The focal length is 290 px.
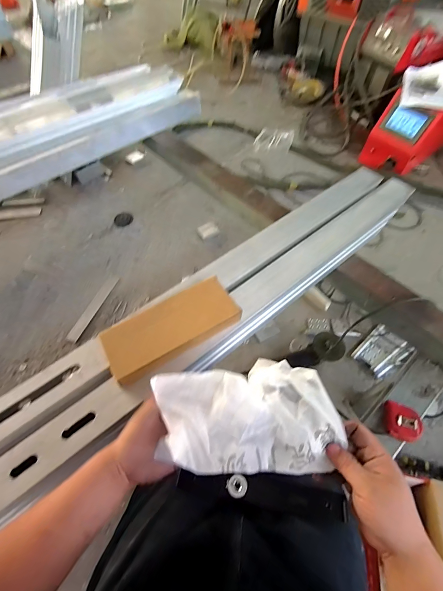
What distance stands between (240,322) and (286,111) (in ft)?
7.214

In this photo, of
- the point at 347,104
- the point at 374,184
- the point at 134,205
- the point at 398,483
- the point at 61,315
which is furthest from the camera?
the point at 347,104

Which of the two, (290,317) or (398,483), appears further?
(290,317)

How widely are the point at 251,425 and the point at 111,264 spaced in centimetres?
118.6

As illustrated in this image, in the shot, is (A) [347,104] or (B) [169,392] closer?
(B) [169,392]

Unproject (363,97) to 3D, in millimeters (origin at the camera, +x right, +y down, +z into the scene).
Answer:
(907, -1259, 1832)

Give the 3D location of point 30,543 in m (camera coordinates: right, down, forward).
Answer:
(-0.209, 0.271, 0.319)

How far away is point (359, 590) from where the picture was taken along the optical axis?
0.390 metres

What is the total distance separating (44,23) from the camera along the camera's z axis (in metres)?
1.267

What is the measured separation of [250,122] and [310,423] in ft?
7.301

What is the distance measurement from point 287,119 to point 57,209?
168.3 centimetres

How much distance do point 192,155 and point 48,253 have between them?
2.816ft

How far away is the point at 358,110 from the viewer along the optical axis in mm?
1826

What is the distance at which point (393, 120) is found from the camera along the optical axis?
1.477 m

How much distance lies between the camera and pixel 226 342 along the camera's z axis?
572 millimetres

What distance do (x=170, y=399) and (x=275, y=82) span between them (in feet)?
8.969

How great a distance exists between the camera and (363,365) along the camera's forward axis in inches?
41.31

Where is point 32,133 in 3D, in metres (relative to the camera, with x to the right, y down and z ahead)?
(-0.640, -0.549, 0.978)

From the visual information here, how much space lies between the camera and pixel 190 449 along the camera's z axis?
0.346 m

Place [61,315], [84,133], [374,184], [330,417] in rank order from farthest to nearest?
[61,315] > [84,133] > [374,184] > [330,417]

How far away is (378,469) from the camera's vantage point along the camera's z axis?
1.072 ft

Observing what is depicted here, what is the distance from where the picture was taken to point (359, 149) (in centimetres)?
167.2

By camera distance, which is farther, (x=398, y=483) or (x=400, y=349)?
(x=400, y=349)
